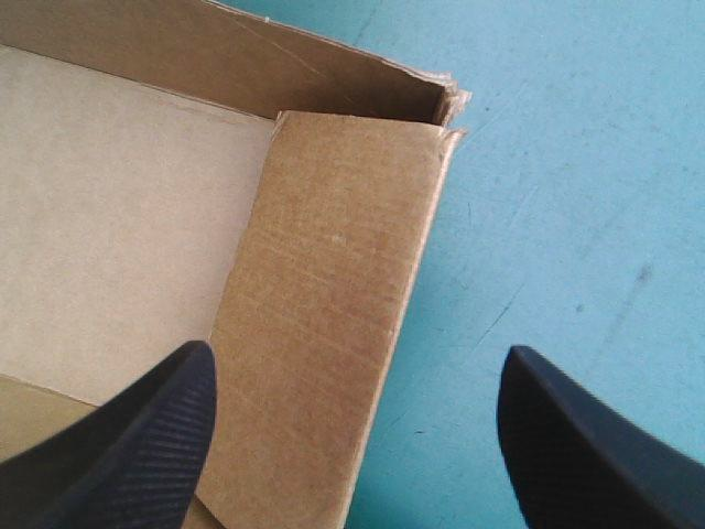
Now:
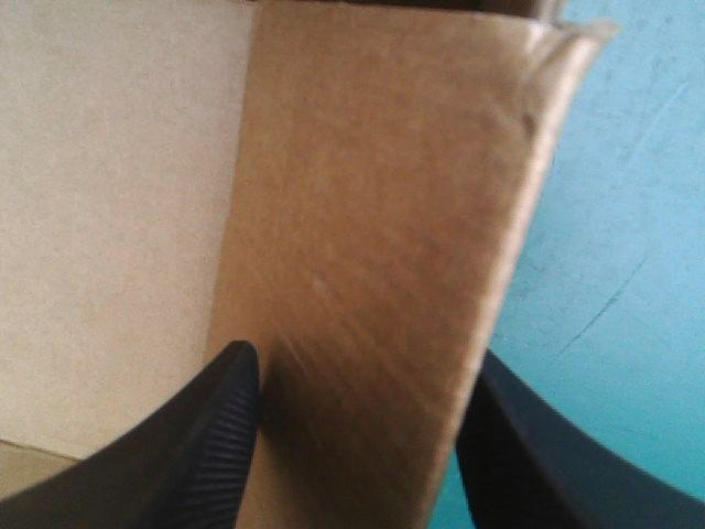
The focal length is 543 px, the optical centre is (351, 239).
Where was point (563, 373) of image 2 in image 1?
[481, 355]
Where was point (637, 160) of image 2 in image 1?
[515, 225]
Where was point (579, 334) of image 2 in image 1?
[489, 329]
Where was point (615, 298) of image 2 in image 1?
[508, 306]
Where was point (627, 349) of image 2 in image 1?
[518, 340]
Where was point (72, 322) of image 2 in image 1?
[168, 313]
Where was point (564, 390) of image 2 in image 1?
[482, 368]
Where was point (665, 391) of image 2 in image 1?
hidden
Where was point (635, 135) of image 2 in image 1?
[512, 211]
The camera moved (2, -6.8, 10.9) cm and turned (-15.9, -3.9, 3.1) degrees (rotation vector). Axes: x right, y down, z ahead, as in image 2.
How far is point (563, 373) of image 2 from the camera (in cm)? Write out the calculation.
Same point in image 1: (481, 355)
Lens distortion: small
Without the rotation = (481, 355) rotated by (15.9, 3.9, -3.1) degrees = (520, 195)
Shift in y = 195 − 373 = -178 px
Pixels from centre = 195 − 239 = -44 px
Depth = (focal length × move down − pixels from centre × move ahead) / shift = (543 × (-6.8) − (-44) × 10.9) / (-178) = (-3692.4 − (-479.6)) / (-178) = -3212.8 / (-178) = 18.0 cm
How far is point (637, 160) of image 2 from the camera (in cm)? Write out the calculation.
Same point in image 1: (515, 225)
Lens distortion: small
Without the rotation = (515, 225) rotated by (15.9, 3.9, -3.1) degrees = (561, 56)
Shift in y = 56 − 160 = -104 px
Pixels from centre = 56 − 239 = -183 px
Depth = (focal length × move down − pixels from centre × move ahead) / shift = (543 × (-6.8) − (-183) × 10.9) / (-104) = (-3692.4 − (-1994.7)) / (-104) = -1697.7 / (-104) = 16.3 cm
